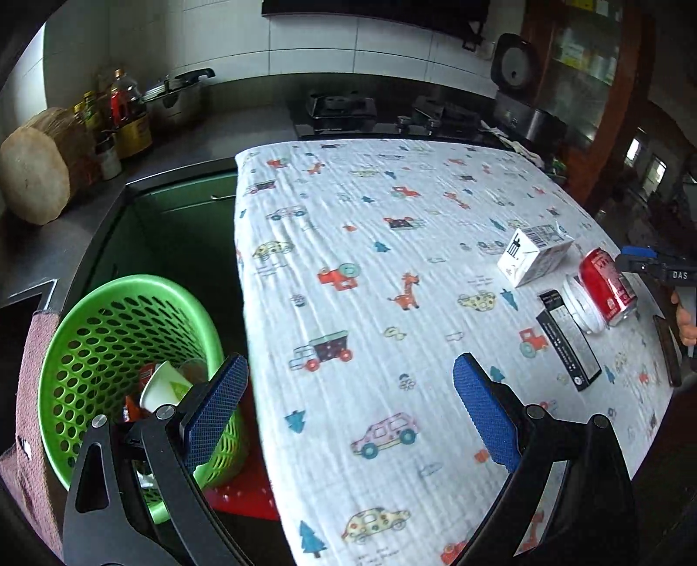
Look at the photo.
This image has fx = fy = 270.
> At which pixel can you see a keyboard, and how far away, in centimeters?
I don't see any keyboard in this image.
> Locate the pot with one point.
[174, 96]
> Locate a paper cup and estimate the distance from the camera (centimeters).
[164, 390], 22.1 cm
